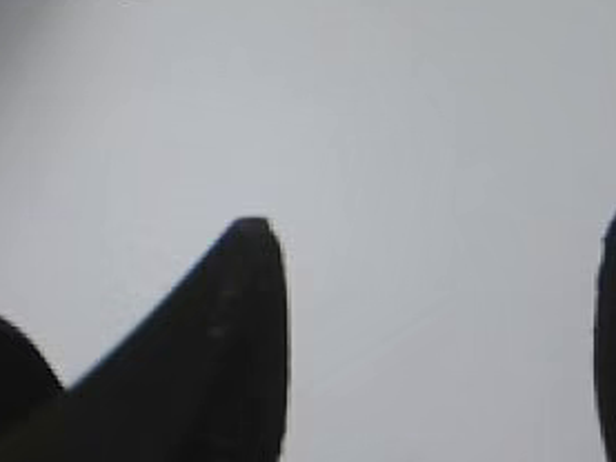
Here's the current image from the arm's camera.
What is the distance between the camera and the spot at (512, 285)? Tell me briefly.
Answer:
It's 33.5 cm away.
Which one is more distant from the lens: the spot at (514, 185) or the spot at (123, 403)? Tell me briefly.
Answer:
The spot at (514, 185) is the farther one.
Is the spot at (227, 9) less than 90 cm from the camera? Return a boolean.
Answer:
true
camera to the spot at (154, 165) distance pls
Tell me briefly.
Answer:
35.9 cm from the camera.
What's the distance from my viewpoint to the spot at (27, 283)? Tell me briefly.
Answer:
Roughly 34.7 cm from the viewpoint.
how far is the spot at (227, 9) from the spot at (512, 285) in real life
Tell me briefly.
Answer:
About 13.8 cm apart.
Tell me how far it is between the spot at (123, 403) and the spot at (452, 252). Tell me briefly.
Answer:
That's roughly 26.1 cm.
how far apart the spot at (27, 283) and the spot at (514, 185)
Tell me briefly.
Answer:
Roughly 15.1 cm.
